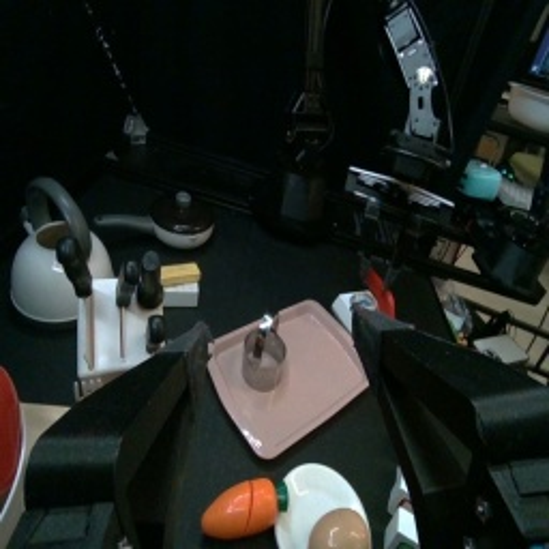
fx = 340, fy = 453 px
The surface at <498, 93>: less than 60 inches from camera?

Yes.

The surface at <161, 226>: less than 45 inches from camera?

Yes.

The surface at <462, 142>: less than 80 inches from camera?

Yes.

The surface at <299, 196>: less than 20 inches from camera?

No.

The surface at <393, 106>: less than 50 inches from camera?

Yes.

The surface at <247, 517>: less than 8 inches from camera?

No.

